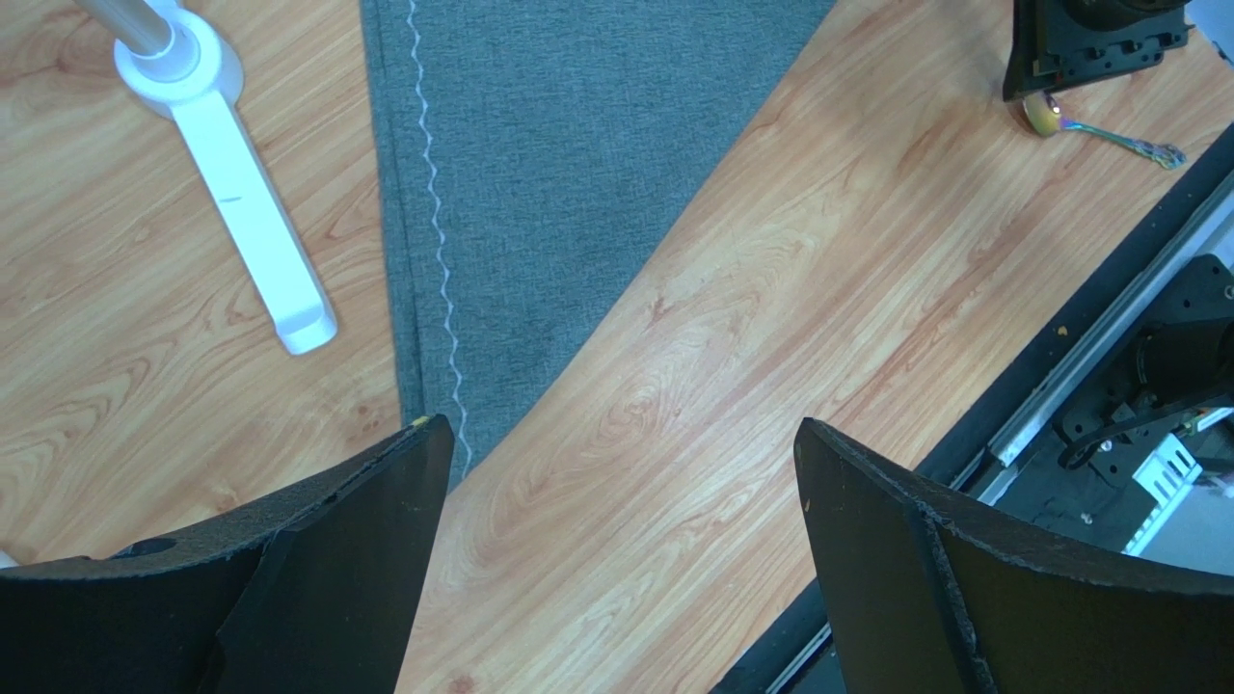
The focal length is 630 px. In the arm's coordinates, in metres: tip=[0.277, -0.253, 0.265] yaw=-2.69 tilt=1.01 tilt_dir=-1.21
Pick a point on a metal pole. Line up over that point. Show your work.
Metal pole: pixel (143, 32)
Where the gripper would land: (565, 433)
Offset right in the picture ≈ -0.228 m
Offset up in the picture ≈ 0.202 m
Picture right, in the arm's axes = (cos(yaw), sin(yaw)) = (cos(-2.69), sin(-2.69)) = (-0.900, -0.436)
Picture up, in the arm's axes = (-sin(yaw), cos(yaw)) = (0.436, -0.900)
Move = offset right × picture right + offset up × picture up = -0.228 × (-0.900, -0.436) + 0.202 × (0.436, -0.900) = (0.293, -0.082) m
Goal = tip + move = (0.277, -0.253) + (0.293, -0.082) = (0.570, -0.335) m
Distance to move = √(0.293² + (-0.082)²) = 0.304 m
Lined up to begin with (within 0.02 m)? 0.304 ≥ 0.02, so no
